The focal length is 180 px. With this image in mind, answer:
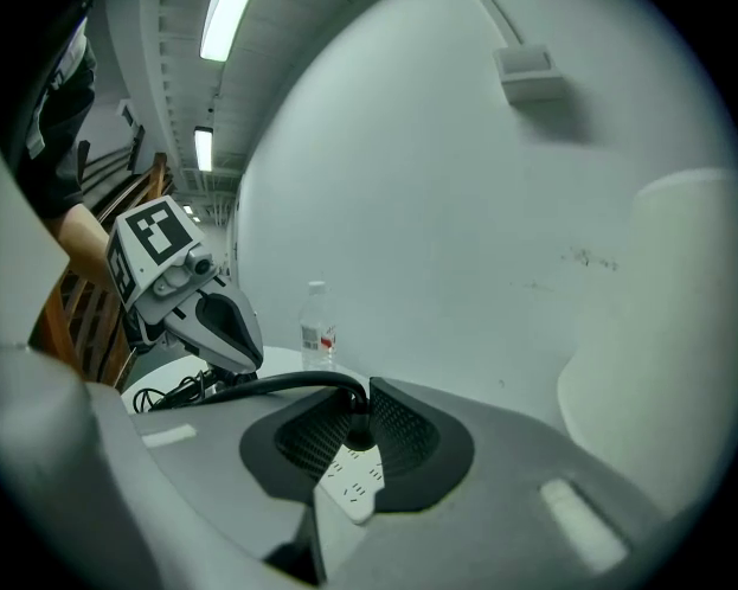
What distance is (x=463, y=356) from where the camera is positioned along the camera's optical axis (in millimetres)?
248

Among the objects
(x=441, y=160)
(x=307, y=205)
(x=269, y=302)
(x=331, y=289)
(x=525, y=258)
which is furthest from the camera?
(x=269, y=302)

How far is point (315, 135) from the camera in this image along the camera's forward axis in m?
0.491

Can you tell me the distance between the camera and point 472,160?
0.202 metres

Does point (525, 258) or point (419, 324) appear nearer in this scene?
point (525, 258)

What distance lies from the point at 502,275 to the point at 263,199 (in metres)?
1.378

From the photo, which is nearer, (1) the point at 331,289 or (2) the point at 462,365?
(2) the point at 462,365

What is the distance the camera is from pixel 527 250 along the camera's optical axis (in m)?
0.176

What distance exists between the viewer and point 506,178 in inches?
6.96

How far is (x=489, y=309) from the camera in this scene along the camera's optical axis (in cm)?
21.8

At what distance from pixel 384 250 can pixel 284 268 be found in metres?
0.587

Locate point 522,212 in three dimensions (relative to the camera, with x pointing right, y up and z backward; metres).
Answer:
(0.192, 0.102, -0.172)

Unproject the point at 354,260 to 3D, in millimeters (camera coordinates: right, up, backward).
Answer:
(-32, 80, -404)

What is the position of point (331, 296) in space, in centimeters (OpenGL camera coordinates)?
(-10.4, -0.5, -48.7)

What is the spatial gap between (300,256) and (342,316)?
1.045ft

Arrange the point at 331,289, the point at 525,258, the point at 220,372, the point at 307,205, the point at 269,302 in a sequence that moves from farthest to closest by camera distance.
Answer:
the point at 269,302 → the point at 307,205 → the point at 331,289 → the point at 220,372 → the point at 525,258

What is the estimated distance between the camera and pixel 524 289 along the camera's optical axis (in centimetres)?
18.4

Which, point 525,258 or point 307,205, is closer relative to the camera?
point 525,258

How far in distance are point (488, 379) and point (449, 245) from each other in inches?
8.09

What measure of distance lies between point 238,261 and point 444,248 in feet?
9.711

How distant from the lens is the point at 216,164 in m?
1.941

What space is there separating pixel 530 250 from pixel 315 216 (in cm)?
53.5

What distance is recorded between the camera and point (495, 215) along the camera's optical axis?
7.77 inches
